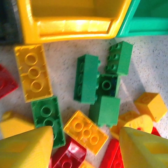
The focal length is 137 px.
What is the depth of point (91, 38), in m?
0.18
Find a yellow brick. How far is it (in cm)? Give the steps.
Pixel: (85, 131)
Endpoints: (78, 143), (93, 123)
Apparent size = sqrt((93 - 78)^2 + (143 - 123)^2) = 25 px
Actual size: about 3.3 cm
Distance from the camera = focal length * actual size / apparent size = 137 * 3.3 / 25 = 18.1 cm
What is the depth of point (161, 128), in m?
0.27
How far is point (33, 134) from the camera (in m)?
0.08
